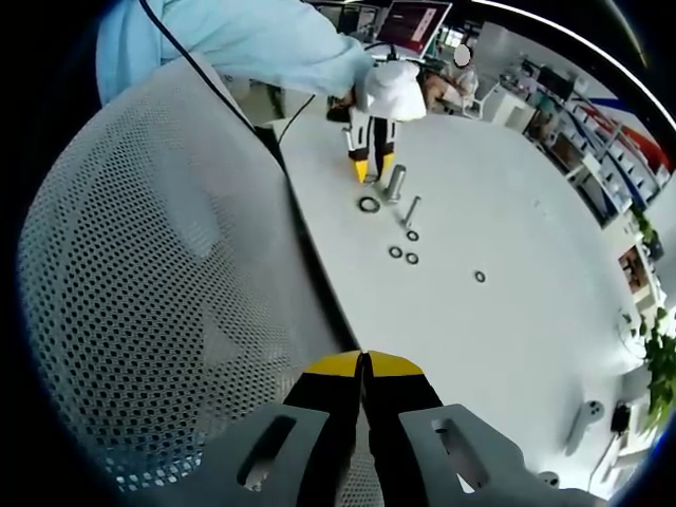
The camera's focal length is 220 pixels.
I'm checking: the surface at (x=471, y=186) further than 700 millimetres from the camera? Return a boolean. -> false
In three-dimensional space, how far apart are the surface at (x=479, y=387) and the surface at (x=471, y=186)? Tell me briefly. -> It comes to 391 millimetres.
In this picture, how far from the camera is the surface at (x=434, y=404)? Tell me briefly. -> That's 61 millimetres.
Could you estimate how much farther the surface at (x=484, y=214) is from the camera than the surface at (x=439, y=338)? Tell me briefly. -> Roughly 125 millimetres farther from the camera.
